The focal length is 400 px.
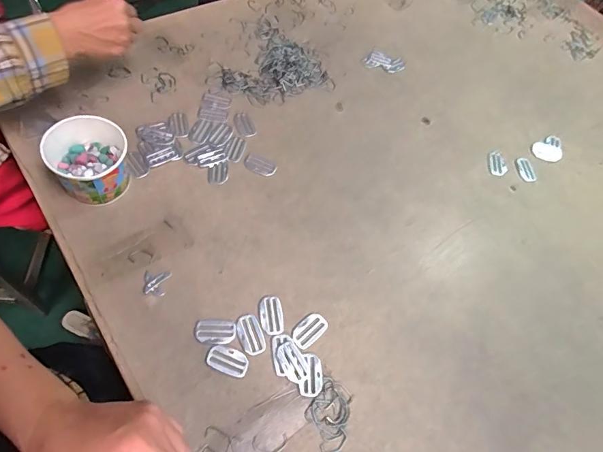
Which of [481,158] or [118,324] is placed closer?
[118,324]

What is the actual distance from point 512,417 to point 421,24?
2.393ft

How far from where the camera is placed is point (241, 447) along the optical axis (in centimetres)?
39.9

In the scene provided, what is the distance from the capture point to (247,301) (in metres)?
0.473

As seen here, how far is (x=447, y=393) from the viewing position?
47.5cm

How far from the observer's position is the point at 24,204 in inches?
24.52

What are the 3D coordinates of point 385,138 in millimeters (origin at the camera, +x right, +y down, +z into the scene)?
(132, -140, 652)

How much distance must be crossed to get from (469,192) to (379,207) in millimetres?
162

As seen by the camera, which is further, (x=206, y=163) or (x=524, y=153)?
(x=524, y=153)

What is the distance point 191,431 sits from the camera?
395mm

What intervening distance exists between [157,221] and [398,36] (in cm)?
61.3

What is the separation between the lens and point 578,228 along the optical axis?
64.3 centimetres

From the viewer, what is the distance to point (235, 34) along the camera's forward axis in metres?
0.696

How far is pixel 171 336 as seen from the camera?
0.433 metres

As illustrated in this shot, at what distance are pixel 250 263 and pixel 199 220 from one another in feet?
0.285

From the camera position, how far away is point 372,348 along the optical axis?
1.585 ft

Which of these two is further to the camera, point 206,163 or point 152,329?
point 206,163

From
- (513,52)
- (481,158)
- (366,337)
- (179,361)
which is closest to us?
(179,361)

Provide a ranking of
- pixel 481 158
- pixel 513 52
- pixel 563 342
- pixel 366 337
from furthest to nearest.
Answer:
pixel 513 52 > pixel 481 158 > pixel 563 342 > pixel 366 337

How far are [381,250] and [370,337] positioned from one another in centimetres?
11.6

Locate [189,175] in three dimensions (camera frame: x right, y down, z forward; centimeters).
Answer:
(-15.6, -7.0, 54.0)

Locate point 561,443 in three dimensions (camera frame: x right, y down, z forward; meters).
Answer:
(0.291, 0.245, 0.477)

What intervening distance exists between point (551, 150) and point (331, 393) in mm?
572
